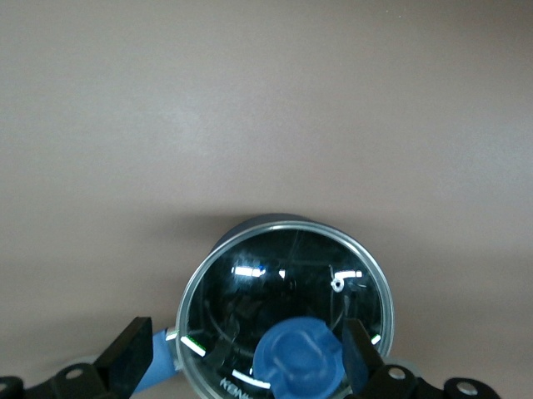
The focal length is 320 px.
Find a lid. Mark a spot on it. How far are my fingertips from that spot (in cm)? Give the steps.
Where the fingertips would meet: at (248, 324), depth ≈ 16.4 cm
Lid: at (280, 270), depth ≈ 28.6 cm
Ahead = object depth - fingertip depth = 28.6 - 16.4 = 12.2 cm
Right of the fingertips ≈ 2.0 cm
Down from the fingertips ≈ -0.2 cm
Total distance = √(ahead² + right² + down²) = √(12.2² + 2.0² + (-0.2)²) = 12.4 cm
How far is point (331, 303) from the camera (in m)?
0.29
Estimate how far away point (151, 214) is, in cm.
31.4
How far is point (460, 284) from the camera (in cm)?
35.7
